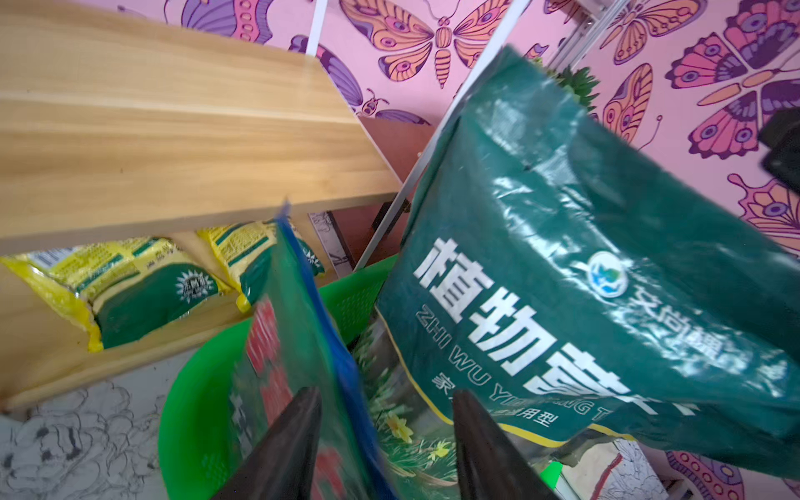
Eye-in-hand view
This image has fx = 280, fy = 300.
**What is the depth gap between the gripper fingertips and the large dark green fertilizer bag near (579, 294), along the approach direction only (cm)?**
3.4 cm more.

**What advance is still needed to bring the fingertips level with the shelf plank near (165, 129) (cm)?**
The shelf plank near (165, 129): 12.3 cm.

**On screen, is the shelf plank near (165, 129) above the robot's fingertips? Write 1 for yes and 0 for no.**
1.

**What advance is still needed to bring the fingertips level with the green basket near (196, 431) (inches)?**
That'd be 2.2 in.

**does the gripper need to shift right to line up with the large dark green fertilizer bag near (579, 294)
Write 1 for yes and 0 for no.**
1

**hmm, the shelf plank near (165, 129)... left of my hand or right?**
I'd say left.

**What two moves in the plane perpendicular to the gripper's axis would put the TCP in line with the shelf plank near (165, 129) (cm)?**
It's 13.7 cm left and 7.0 cm up.

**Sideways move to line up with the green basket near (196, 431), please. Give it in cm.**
Should be 13.3 cm left.

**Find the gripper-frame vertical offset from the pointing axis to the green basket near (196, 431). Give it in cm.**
It's 10.8 cm down.

